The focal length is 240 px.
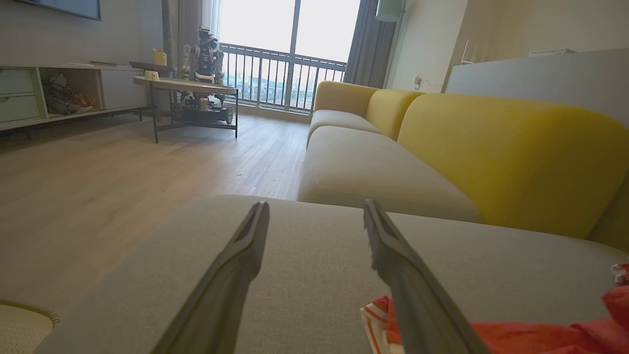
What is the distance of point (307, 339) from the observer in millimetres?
239

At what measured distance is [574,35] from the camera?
104.2 cm

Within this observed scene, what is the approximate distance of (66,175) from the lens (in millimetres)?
1210

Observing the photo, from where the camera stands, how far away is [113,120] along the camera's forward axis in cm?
229.2

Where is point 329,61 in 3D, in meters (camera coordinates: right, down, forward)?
(0.232, -1.946, 3.693)

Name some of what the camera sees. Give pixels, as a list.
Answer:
- coffee table [191, 93]

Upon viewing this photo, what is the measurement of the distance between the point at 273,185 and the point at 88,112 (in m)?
1.658

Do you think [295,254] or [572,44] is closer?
[295,254]

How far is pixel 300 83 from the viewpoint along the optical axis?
385.4 cm

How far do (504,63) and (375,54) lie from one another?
258.1 cm

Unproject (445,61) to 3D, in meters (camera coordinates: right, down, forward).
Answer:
(0.997, -0.962, 1.795)

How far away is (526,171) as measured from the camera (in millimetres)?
676

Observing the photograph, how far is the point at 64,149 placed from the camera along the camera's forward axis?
1496 millimetres

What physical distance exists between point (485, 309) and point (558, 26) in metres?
1.633

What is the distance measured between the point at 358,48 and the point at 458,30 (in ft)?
6.666

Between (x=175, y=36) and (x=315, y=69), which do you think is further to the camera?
(x=315, y=69)

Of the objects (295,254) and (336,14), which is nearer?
(295,254)

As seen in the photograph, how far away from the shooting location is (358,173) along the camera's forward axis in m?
0.797
